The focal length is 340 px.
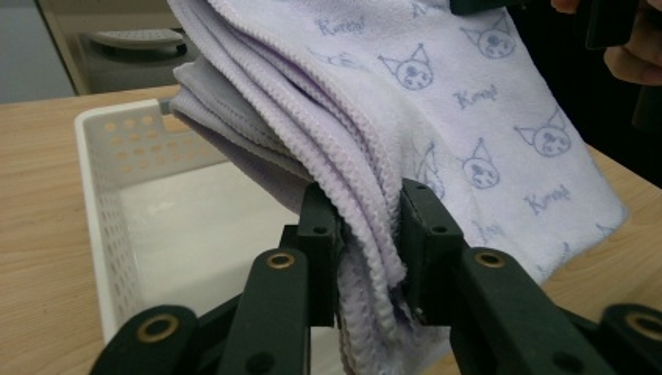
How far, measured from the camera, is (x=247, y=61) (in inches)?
3.76

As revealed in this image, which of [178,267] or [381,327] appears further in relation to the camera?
[178,267]

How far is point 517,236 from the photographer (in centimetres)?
14.5

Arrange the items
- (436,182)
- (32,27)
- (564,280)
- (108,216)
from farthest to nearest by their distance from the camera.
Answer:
1. (32,27)
2. (564,280)
3. (108,216)
4. (436,182)

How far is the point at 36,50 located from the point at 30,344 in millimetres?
1255

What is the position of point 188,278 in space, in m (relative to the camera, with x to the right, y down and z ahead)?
(-0.118, 0.075, 0.278)

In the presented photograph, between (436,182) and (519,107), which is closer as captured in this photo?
(436,182)

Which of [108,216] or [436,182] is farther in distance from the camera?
[108,216]

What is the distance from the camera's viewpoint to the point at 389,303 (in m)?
0.087

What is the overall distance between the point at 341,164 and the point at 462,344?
0.164 ft

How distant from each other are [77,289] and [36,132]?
229 millimetres

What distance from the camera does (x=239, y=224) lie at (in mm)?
324

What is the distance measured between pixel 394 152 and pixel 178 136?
294 mm

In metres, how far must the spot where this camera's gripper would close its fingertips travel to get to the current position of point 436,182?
0.037

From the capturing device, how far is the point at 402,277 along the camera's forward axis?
0.090 metres

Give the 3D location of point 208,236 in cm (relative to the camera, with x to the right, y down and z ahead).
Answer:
(-11.2, 4.5, 30.9)

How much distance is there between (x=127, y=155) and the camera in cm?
31.8

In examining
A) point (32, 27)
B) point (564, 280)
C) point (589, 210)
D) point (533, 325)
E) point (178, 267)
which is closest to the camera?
point (533, 325)

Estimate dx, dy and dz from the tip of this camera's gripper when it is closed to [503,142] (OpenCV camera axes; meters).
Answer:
(0.075, -0.029, 0.052)

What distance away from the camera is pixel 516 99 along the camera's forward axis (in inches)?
6.86

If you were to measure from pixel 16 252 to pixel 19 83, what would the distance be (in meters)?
1.201

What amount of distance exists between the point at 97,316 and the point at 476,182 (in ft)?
0.900

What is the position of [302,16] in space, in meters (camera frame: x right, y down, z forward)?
(-0.013, -0.074, 0.146)

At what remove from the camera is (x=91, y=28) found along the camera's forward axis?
1141mm

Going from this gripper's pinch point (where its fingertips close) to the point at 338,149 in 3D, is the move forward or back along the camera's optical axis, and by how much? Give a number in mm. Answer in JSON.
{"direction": "back", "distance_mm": 26}

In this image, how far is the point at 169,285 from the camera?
0.889 ft

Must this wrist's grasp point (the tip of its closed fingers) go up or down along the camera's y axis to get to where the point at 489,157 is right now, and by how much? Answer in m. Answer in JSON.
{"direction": "up", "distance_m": 0.022}
